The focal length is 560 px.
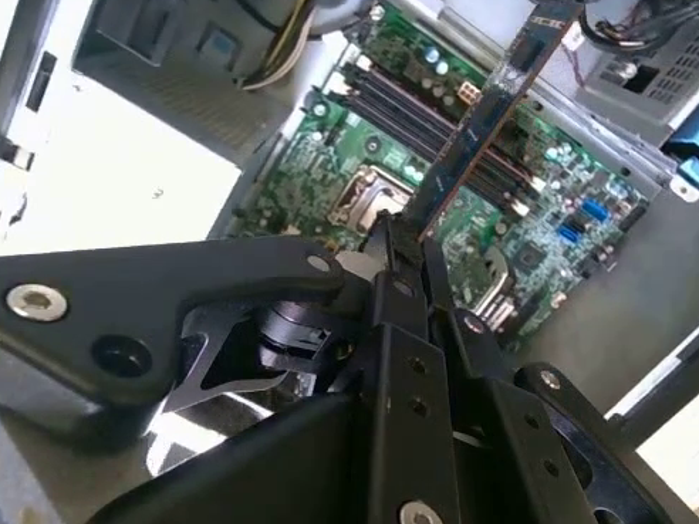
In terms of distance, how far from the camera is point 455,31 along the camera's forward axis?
374mm

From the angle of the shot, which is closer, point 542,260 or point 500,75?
point 500,75

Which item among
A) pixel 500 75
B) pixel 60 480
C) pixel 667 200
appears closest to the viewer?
pixel 60 480

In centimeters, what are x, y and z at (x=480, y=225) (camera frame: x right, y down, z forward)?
(9.9, -2.8, 41.7)

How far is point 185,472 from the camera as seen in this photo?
0.064 meters

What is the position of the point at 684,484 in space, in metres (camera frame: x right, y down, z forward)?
(0.349, 0.233, 0.553)

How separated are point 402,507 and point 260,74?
34.9cm

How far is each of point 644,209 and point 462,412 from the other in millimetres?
365

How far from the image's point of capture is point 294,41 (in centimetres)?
37.0

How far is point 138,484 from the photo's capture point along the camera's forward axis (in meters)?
0.066

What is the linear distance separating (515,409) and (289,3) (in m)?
0.348

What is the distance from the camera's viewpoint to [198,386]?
0.094 meters

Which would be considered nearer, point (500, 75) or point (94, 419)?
point (94, 419)

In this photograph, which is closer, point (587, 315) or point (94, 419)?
point (94, 419)

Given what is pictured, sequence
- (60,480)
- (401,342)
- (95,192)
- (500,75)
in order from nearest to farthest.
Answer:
(60,480)
(401,342)
(500,75)
(95,192)

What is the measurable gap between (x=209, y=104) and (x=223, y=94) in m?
0.034

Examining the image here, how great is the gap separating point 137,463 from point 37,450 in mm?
11

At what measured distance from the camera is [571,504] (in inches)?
2.84

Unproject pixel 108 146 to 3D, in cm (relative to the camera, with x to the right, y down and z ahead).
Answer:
(-10.9, -5.2, 26.3)

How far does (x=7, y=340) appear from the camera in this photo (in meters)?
0.064

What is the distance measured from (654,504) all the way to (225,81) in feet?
1.140

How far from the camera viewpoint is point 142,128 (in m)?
0.258

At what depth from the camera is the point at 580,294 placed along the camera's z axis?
423 mm
